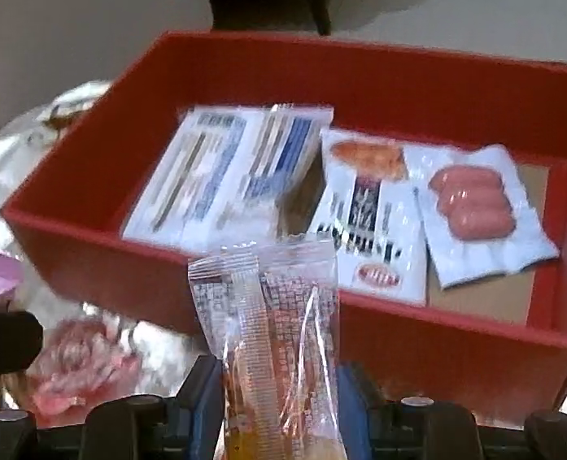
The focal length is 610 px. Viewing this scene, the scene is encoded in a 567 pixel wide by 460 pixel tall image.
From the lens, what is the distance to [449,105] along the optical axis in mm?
354

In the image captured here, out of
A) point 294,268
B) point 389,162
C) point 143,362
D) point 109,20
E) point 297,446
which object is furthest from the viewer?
point 109,20

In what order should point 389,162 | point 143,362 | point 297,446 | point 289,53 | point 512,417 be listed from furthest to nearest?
point 289,53 > point 389,162 > point 143,362 > point 512,417 > point 297,446

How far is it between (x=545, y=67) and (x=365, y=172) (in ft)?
0.392

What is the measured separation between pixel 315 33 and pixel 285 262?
0.927m

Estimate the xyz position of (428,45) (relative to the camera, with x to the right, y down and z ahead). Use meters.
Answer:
(0.238, -0.305, 0.949)

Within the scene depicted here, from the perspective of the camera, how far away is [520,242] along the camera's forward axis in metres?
0.304

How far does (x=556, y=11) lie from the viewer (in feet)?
3.182

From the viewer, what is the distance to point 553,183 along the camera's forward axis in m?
0.335

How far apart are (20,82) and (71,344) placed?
32.2 cm

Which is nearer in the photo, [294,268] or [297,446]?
[297,446]

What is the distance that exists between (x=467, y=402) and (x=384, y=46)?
0.209 meters

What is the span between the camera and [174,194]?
1.082ft

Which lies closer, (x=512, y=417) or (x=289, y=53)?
(x=512, y=417)

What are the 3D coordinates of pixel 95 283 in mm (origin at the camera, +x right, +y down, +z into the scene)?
(-97, 27, 302)

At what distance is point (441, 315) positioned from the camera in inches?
8.38

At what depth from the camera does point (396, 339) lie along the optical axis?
229mm

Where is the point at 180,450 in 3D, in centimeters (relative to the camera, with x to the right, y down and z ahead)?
(-1.7, 3.6, 9.3)

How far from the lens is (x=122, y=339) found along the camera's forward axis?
0.312m

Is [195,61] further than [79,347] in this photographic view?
Yes

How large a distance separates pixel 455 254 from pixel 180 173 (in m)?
0.159

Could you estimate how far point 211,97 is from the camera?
420 mm

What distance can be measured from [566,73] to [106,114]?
0.271 metres
